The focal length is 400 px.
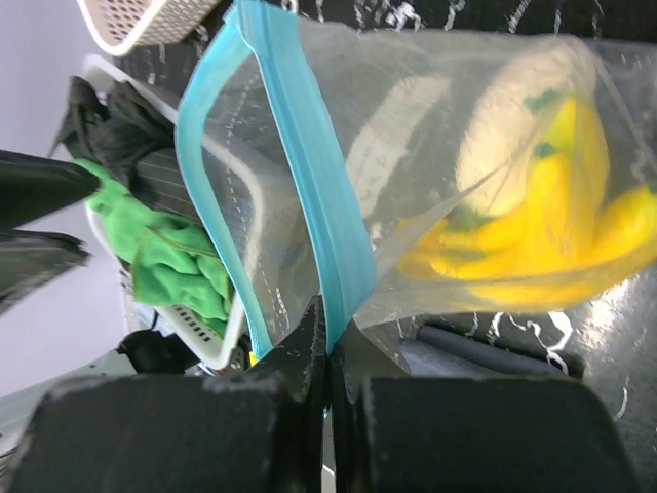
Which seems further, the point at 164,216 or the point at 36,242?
the point at 164,216

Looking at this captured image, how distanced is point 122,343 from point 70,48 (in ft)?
1.57

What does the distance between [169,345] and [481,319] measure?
1.460 feet

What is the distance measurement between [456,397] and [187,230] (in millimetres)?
370

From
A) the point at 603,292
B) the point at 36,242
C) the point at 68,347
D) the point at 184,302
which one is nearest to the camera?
the point at 36,242

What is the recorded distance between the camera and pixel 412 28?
13.05 inches

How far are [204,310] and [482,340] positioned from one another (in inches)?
11.65

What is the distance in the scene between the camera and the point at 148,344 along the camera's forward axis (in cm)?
55.9

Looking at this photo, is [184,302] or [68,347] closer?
[184,302]

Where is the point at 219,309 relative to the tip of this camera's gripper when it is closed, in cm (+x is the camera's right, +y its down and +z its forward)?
(-12.6, 4.7, 30.2)

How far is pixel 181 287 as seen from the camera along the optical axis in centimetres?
43.6

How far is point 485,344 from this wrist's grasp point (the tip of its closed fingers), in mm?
259

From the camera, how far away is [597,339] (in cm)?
30.3

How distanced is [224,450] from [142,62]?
695 millimetres

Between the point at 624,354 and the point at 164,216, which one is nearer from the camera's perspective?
the point at 624,354

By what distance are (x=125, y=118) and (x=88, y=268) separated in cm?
50.0

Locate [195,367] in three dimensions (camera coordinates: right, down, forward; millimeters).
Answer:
(-229, 194, 670)

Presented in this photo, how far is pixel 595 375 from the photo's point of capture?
0.31 m

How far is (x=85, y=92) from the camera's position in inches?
18.08

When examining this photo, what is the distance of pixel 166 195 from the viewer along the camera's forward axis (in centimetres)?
36.5

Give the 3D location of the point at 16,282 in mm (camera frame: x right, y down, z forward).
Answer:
(-106, 11, 134)

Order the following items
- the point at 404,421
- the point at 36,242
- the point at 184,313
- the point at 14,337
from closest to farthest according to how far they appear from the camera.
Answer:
the point at 404,421, the point at 36,242, the point at 184,313, the point at 14,337

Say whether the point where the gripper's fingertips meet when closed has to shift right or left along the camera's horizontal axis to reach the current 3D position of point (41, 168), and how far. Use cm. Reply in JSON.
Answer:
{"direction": "left", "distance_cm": 9.8}

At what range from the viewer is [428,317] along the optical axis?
1.285ft

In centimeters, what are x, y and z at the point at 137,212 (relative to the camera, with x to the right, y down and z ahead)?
(-20.4, -4.0, 41.7)

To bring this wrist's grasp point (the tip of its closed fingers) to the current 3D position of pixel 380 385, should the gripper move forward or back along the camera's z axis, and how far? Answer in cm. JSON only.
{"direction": "back", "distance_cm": 11.5}

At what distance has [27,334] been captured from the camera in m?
0.74
